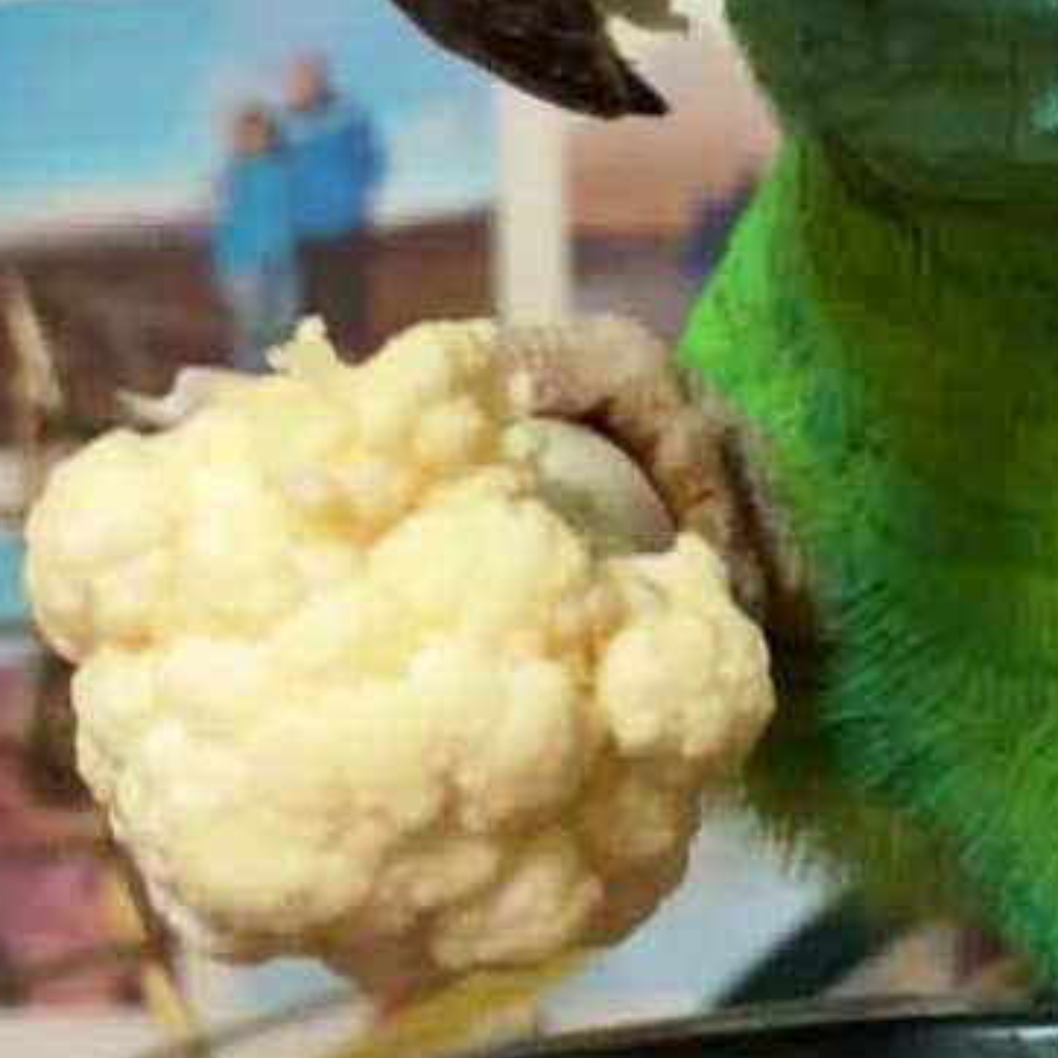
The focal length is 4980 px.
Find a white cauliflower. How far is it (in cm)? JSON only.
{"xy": [390, 661], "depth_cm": 24.3}
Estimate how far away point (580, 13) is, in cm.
24.7
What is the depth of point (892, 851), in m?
0.323
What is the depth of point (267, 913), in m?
0.242
